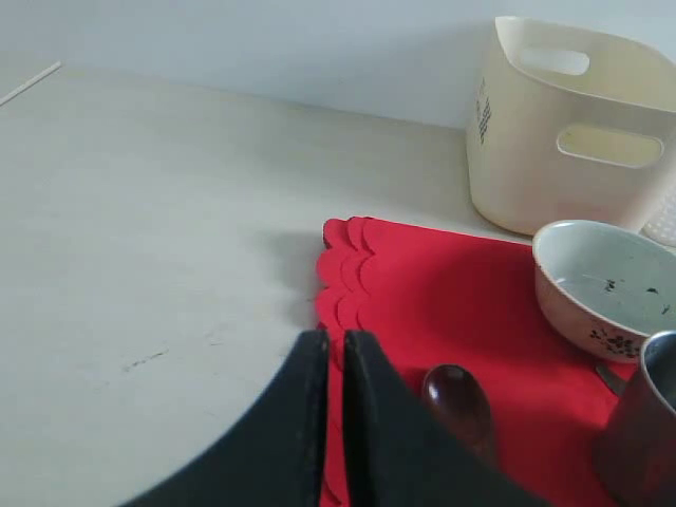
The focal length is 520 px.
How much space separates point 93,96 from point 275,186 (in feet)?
0.866

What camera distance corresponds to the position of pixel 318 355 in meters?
0.101

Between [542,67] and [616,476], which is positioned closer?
[616,476]

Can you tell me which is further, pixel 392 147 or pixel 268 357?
pixel 392 147

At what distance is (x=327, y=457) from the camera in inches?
10.54

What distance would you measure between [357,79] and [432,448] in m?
0.603

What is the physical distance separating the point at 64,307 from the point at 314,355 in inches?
11.51

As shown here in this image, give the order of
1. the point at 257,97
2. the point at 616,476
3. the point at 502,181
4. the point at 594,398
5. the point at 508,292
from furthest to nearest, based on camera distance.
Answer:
the point at 257,97 > the point at 502,181 > the point at 508,292 > the point at 594,398 > the point at 616,476

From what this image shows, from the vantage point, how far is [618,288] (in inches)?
15.92

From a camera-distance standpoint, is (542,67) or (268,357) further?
(542,67)

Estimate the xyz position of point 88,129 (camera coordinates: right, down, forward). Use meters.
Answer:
(-0.251, -0.102, 0.531)

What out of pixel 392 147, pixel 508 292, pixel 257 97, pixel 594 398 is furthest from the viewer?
pixel 257 97

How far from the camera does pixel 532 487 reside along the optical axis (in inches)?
10.53

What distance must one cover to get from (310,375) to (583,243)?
0.372 meters

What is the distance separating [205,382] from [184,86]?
45.4cm

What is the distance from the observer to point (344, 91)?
25.42 inches

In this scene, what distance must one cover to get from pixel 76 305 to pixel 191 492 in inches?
12.59

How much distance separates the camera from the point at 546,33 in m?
0.585

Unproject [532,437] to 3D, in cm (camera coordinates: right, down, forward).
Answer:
(10.9, 11.5, 29.1)

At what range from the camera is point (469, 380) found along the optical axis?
0.293 m

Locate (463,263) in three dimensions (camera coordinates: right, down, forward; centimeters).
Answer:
(10.0, 2.6, 41.1)

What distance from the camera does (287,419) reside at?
0.079 metres

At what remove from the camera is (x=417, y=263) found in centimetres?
40.2
